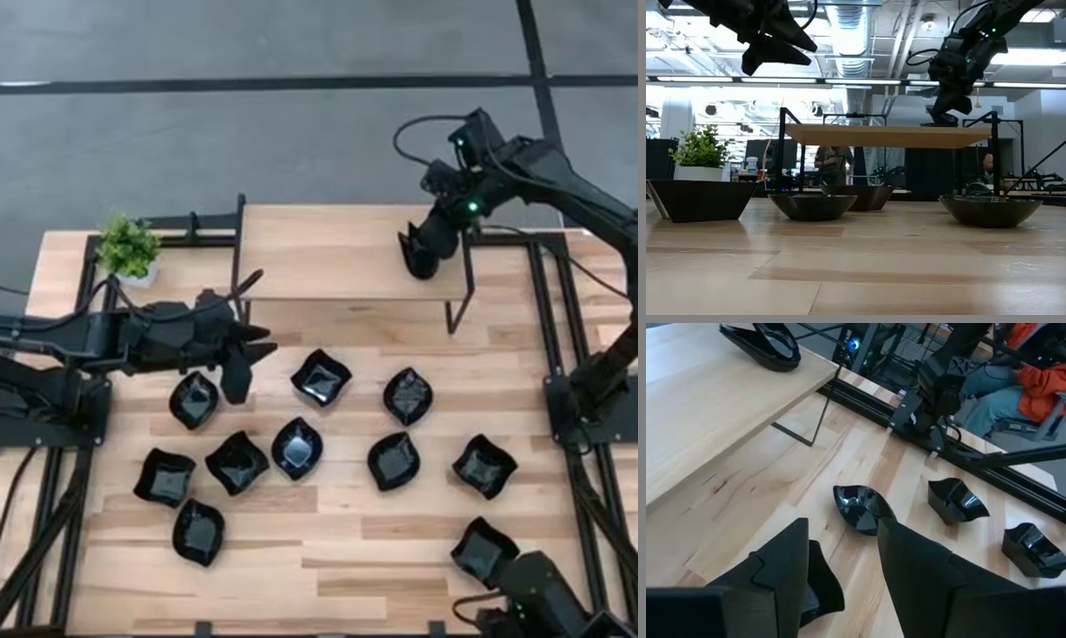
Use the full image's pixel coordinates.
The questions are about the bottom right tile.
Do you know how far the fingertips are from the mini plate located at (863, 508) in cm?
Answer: 30.1
